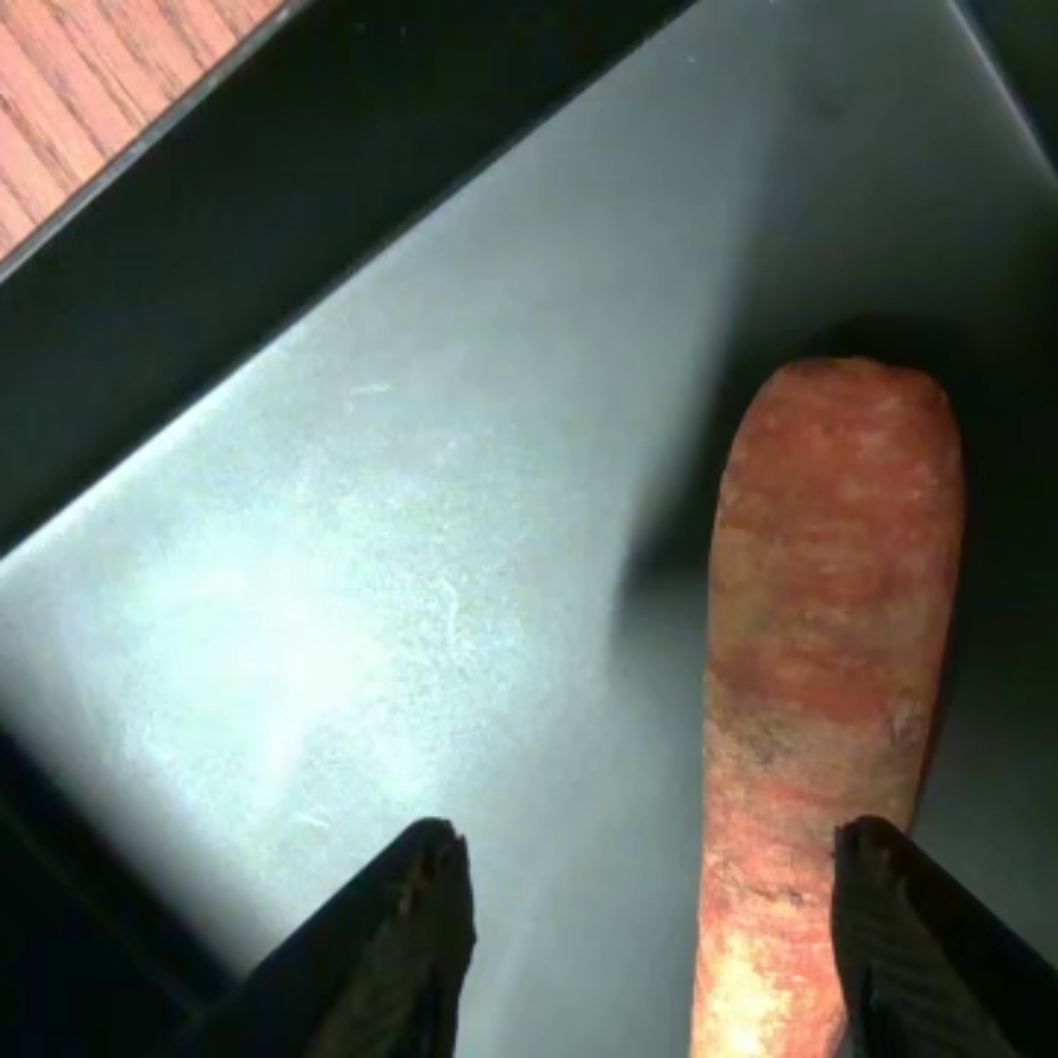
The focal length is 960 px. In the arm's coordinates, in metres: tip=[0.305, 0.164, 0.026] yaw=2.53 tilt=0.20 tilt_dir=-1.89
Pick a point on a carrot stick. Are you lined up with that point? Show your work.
Carrot stick: at (827, 636)
Going straight down, the gripper lands at: (648, 708)
Offset right in the picture ≈ 0.020 m
Offset up in the picture ≈ 0.022 m
Picture right, in the arm's axes = (cos(yaw), sin(yaw)) = (cos(2.53), sin(2.53)) = (-0.819, 0.574)
Picture up, in the arm's axes = (-sin(yaw), cos(yaw)) = (-0.574, -0.819)
Move = offset right × picture right + offset up × picture up = 0.020 × (-0.819, 0.574) + 0.022 × (-0.574, -0.819) = (-0.029, -0.007) m
Target = tip + move = (0.305, 0.164) + (-0.029, -0.007) = (0.276, 0.157) m
Distance to move = √((-0.029)² + (-0.007)²) = 0.030 m
Lined up (within 0.02 m)? 0.030 ≥ 0.02, so no
